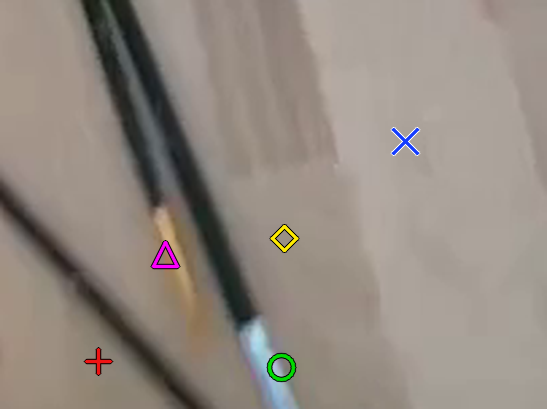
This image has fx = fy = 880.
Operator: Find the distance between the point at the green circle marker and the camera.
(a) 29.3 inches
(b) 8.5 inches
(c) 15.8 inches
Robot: (b)
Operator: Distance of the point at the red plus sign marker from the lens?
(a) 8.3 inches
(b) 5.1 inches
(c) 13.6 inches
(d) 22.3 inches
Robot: (a)
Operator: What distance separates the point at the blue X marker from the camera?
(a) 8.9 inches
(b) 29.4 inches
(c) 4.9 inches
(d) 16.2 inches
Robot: (a)
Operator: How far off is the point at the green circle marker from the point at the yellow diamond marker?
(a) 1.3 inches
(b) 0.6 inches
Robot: (a)
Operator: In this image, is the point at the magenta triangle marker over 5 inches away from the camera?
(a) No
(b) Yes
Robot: (b)
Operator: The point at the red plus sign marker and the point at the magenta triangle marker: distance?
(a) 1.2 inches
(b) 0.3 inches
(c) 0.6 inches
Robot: (a)
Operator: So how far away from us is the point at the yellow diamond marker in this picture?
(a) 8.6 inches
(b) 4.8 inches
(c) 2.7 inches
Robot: (a)
